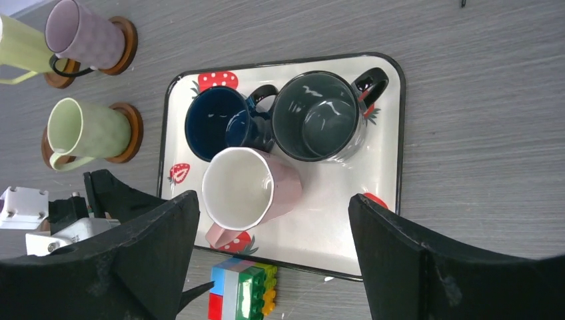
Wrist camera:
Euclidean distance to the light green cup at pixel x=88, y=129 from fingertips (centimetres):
39.6
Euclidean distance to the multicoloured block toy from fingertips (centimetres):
22.8
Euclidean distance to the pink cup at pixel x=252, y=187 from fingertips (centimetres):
20.2
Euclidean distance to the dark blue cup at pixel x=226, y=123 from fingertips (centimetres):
27.3
